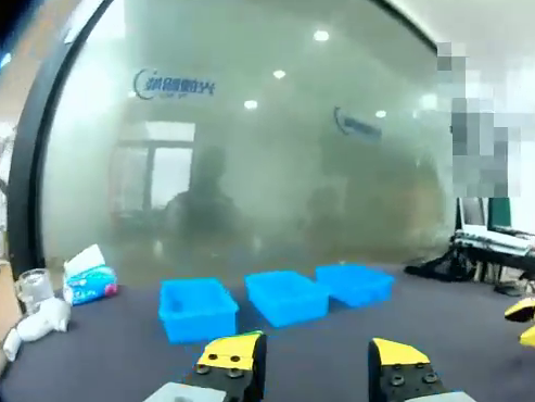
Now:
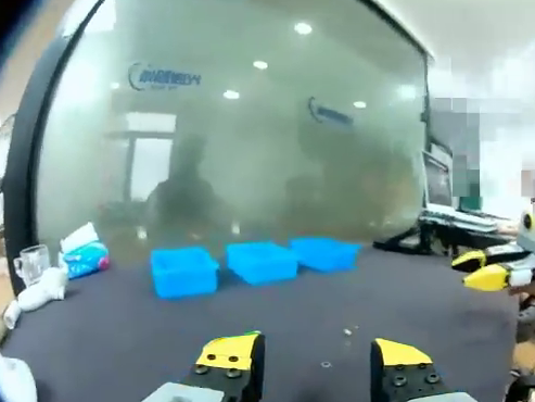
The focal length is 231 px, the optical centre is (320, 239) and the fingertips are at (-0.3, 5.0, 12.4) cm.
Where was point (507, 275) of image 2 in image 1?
out of view
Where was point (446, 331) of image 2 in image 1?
[490, 378]
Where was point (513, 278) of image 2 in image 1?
out of view
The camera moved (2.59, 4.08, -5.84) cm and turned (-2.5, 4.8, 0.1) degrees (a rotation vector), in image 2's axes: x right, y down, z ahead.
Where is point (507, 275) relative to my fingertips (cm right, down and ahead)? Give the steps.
In image 1: out of view, so can't triangulate
Estimated depth ≈ 22.0 cm
Right of the camera ≈ 23.8 cm
Down from the camera ≈ 4.6 cm
From the fingertips = (right, down, depth) - fingertips = (23.8, 4.6, 22.0) - (-0.3, 5.0, 12.4) = (24.1, -0.4, 9.6) cm
Between the fingers? no
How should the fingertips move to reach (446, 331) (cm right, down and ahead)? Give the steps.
In image 1: (490, 378)
Lens distortion: too large to triangulate
Estimated depth ≈ 26.3 cm
Right of the camera ≈ 17.2 cm
Down from the camera ≈ 12.6 cm
From the fingertips = (right, down, depth) - fingertips = (17.2, 12.6, 26.3) - (-0.3, 5.0, 12.4) = (17.5, 7.6, 13.9) cm
Between the fingers? no
